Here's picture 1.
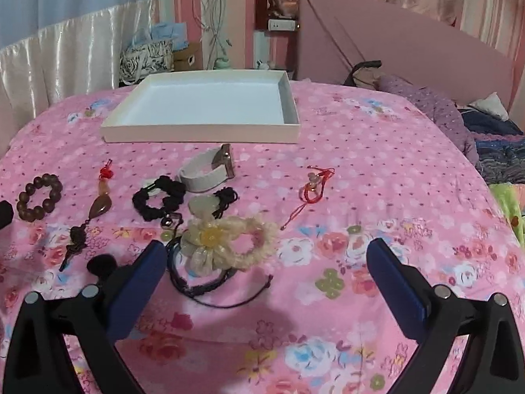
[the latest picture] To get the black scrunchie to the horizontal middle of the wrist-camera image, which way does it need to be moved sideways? right
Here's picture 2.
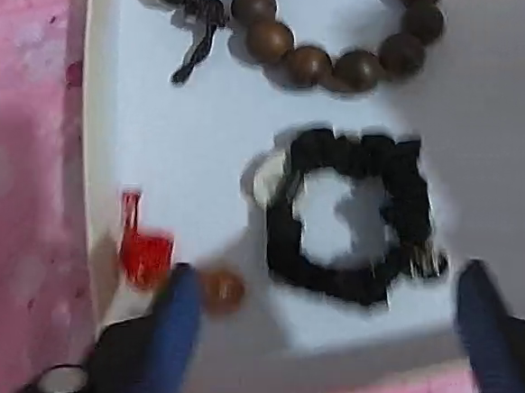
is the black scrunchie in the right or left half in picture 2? right
